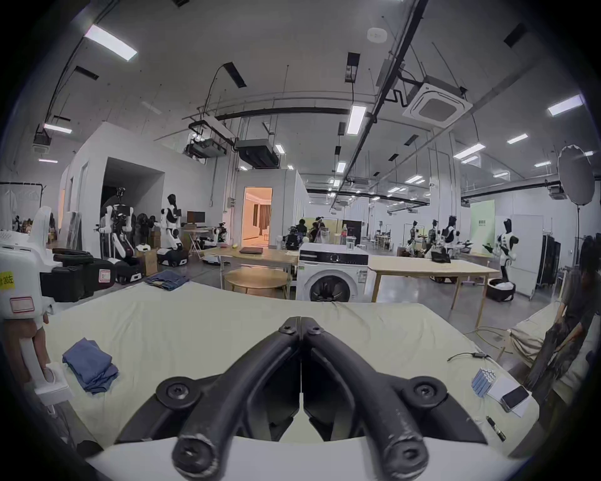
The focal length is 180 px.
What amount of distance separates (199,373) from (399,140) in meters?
8.986

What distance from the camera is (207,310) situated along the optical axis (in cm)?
80.2

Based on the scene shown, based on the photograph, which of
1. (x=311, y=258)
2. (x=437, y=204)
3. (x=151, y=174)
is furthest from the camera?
(x=437, y=204)

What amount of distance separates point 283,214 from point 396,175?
5.641 metres

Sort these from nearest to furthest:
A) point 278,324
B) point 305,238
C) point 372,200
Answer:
point 278,324 < point 305,238 < point 372,200

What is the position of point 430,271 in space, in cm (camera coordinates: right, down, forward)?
(116.3, 27.4, 129.9)

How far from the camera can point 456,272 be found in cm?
124.3

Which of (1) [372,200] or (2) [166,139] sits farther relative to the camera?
(1) [372,200]

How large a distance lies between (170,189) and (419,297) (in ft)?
21.487

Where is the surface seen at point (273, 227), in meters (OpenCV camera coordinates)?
(-1.005, -0.493, 6.474)

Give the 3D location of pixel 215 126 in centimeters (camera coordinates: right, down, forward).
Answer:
(-209.4, -279.8, 346.9)

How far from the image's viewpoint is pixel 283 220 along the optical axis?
643.4cm

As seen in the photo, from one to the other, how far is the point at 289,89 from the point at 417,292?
234.90 inches

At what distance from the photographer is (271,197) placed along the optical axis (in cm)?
649.3

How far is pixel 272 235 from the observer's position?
255.98 inches

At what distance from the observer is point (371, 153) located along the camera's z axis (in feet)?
25.258

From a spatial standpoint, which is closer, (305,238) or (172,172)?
(305,238)

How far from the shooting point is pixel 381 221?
7.418 metres

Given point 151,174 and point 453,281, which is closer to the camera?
point 453,281

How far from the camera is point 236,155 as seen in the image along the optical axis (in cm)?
602.0

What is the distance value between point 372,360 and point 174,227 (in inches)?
163.02

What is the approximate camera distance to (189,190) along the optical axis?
4.870m

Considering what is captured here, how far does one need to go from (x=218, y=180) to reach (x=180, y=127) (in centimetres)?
254.3
